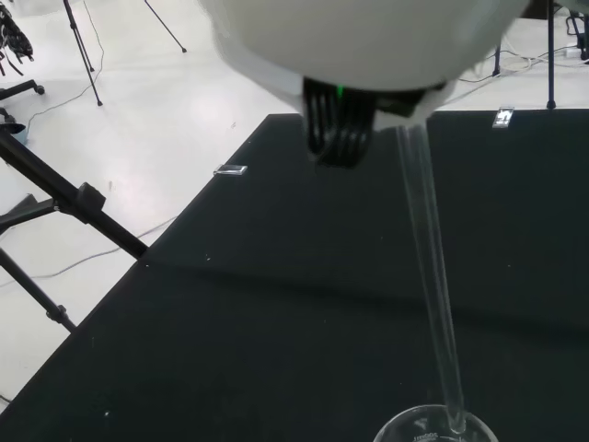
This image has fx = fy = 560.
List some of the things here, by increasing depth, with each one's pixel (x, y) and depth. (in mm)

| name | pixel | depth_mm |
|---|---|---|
| black tripod | [85, 203] | 624 |
| black tripod | [550, 104] | 2067 |
| black tripod | [88, 67] | 3422 |

